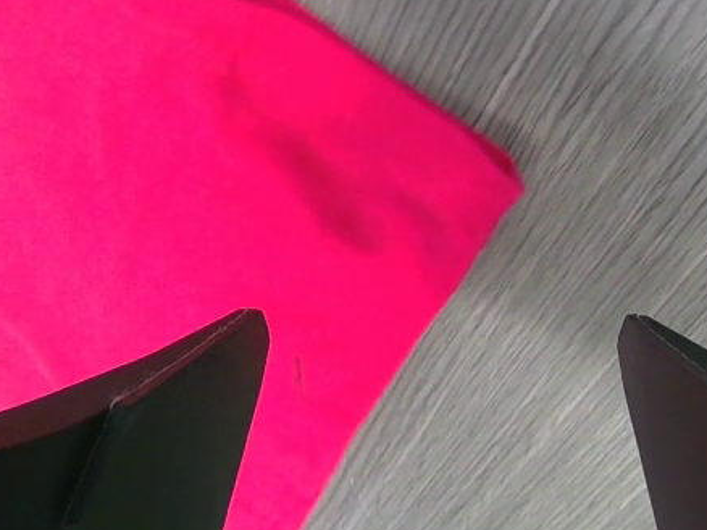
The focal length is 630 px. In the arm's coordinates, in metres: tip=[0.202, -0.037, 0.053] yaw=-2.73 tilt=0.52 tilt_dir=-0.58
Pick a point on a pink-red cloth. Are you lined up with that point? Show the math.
Pink-red cloth: at (141, 143)
Going straight down, the gripper lands at: (484, 255)
Gap right in the picture ≈ -0.113 m
Gap up in the picture ≈ 0.025 m
Picture right, in the arm's axes = (cos(yaw), sin(yaw)) = (cos(-2.73), sin(-2.73)) = (-0.916, -0.400)
Picture up, in the arm's axes = (-sin(yaw), cos(yaw)) = (0.400, -0.916)
Move = gap right · picture right + gap up · picture up = -0.113 · (-0.916, -0.400) + 0.025 · (0.400, -0.916) = (0.114, 0.022) m
Target = tip + move = (0.202, -0.037) + (0.114, 0.022) = (0.316, -0.015) m
Length of the move = √(0.114² + 0.022²) = 0.116 m
Lined up (within 0.02 m)? 0.116 ≥ 0.02, so no
